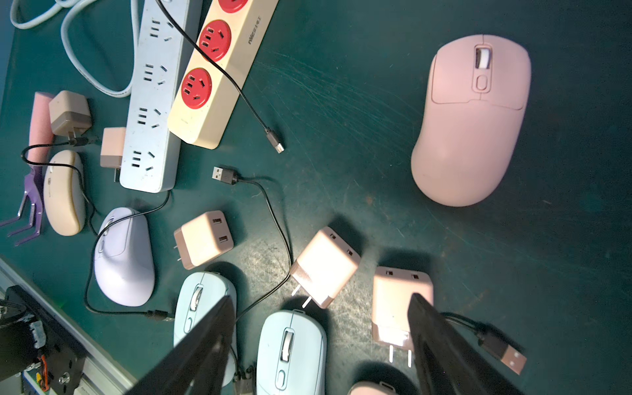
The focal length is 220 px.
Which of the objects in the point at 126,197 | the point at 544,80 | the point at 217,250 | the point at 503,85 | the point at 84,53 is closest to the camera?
the point at 503,85

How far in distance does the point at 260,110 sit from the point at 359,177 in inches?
4.68

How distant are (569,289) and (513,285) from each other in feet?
0.100

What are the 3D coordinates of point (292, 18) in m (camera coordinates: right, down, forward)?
(-0.023, -0.152, 0.216)

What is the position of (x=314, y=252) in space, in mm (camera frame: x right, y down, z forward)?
(-1, 50, 177)

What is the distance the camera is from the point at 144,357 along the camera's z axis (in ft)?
0.880

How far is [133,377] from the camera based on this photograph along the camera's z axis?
27.3 cm

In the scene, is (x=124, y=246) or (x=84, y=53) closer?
(x=124, y=246)

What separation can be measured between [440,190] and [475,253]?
0.185ft

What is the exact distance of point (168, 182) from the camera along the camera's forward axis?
24.4 cm

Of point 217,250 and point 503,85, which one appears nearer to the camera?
point 503,85

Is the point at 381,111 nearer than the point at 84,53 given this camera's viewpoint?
Yes

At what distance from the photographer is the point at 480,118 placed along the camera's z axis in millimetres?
139

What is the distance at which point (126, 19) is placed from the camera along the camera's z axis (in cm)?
29.6

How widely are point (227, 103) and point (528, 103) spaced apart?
0.820 ft

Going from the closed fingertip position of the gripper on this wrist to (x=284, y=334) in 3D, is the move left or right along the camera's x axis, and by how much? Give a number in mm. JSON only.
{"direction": "left", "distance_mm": 31}

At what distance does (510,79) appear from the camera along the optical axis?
0.135m

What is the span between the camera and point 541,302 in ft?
0.502

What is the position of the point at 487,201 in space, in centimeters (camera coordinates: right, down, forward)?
(12.7, 1.1, 16.4)

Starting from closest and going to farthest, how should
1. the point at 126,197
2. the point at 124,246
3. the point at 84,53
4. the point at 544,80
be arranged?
the point at 544,80 → the point at 124,246 → the point at 126,197 → the point at 84,53

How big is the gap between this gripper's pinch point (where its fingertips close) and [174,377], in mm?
57

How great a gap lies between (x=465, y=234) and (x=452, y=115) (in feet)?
0.276

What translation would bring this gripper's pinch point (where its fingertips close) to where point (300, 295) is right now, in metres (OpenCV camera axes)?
(-0.019, 0.044, 0.112)

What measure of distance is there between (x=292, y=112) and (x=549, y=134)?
198 mm

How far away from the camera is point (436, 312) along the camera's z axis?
0.077 m

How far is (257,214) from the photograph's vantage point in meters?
0.223

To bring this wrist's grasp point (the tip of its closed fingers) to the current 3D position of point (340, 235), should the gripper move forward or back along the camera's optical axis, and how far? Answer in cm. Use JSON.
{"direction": "forward", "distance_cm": 10.2}
